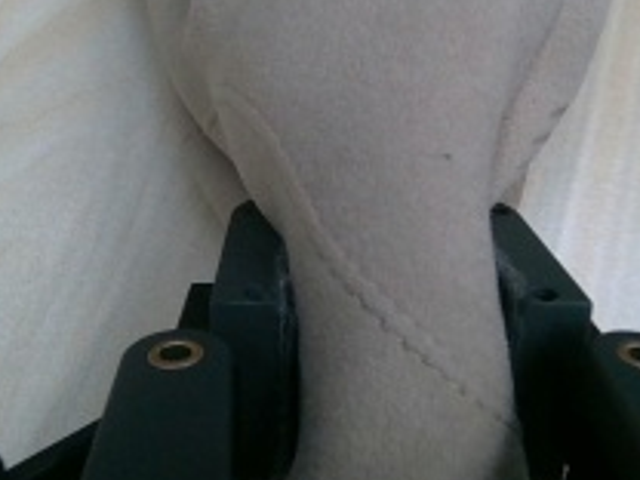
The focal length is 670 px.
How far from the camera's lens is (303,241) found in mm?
86

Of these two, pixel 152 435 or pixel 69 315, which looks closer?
pixel 152 435

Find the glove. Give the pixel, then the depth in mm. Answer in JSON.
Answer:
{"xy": [398, 127], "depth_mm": 87}

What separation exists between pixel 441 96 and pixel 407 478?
0.158 ft

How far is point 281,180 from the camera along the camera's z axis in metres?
0.089

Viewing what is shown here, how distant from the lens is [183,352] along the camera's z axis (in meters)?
0.075

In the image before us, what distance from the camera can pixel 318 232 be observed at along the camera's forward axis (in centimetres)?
8.5

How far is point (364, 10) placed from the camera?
3.58 inches

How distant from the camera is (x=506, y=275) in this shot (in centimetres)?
8.6

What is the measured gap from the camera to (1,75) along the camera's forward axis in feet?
0.448

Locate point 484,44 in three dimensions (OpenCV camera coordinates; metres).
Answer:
(0.023, -0.028, 0.094)

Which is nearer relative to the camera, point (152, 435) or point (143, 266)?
point (152, 435)

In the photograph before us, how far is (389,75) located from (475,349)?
3.7cm

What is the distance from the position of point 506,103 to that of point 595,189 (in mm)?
57

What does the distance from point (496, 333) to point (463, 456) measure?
0.015 m

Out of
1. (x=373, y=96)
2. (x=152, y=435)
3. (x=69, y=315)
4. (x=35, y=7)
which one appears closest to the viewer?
(x=152, y=435)

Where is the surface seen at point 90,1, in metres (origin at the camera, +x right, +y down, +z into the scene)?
(-0.052, -0.054, 0.147)

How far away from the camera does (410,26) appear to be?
0.091 m
